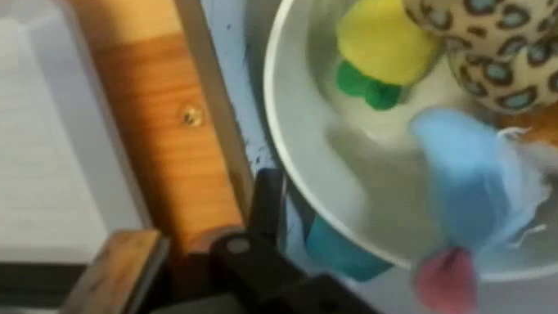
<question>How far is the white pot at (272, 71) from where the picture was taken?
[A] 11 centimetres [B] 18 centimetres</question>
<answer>[B] 18 centimetres</answer>
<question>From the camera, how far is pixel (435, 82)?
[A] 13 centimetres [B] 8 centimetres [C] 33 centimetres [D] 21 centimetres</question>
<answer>[D] 21 centimetres</answer>
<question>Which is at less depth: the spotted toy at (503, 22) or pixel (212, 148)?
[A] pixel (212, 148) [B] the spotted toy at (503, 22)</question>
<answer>[B] the spotted toy at (503, 22)</answer>
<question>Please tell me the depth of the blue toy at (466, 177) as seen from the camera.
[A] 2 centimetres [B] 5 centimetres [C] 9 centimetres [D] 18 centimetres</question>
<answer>[D] 18 centimetres</answer>
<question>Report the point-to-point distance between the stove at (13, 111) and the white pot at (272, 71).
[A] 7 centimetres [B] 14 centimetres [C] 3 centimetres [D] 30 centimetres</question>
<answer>[A] 7 centimetres</answer>
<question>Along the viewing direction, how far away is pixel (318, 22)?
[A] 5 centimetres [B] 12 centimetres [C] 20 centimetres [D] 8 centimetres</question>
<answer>[C] 20 centimetres</answer>
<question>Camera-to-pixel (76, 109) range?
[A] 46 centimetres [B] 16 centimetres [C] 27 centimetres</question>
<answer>[B] 16 centimetres</answer>
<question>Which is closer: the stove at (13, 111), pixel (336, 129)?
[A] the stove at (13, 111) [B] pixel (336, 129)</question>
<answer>[A] the stove at (13, 111)</answer>
